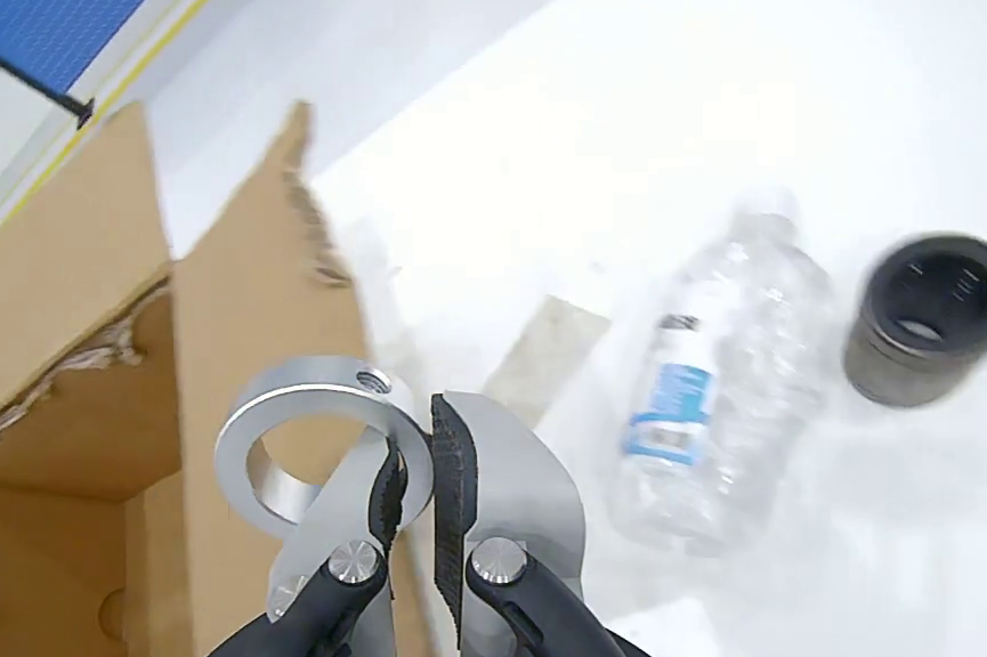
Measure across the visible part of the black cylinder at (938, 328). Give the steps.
True size ≈ 5.1 cm
Edges: (873, 271), (978, 364)
Size in the image = √((978 - 873)² + (364 - 271)²) = 140 px
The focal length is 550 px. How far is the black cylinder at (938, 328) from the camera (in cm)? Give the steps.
Distance from the camera = focal length · true size / size in the image = 550 · 5.1 / 140 = 20.0 cm
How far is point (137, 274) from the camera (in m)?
0.286
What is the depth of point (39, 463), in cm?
40.3
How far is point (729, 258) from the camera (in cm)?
25.8
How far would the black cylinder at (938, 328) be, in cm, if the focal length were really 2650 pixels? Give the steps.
Distance from the camera = focal length · true size / size in the image = 2650 · 5.1 / 140 = 96.5 cm
